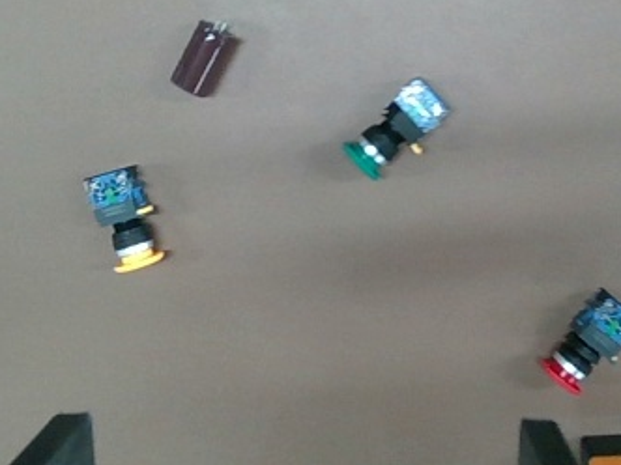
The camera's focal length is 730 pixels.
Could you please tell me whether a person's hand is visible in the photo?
No, none is visible.
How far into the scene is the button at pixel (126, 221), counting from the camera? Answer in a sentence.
The camera is separated from the button at pixel (126, 221) by 56.8 cm.
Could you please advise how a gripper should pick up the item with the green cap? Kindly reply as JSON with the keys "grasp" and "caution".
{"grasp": "Close the jaws gently across the sides of its dark middle section", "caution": "Avoid squeezing hard or pulling on the small parts that stick out"}
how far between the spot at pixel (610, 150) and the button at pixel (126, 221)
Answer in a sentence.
The spot at pixel (610, 150) and the button at pixel (126, 221) sit about 37.2 cm from each other.
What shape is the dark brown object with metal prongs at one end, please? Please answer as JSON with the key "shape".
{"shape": "cylindrical"}
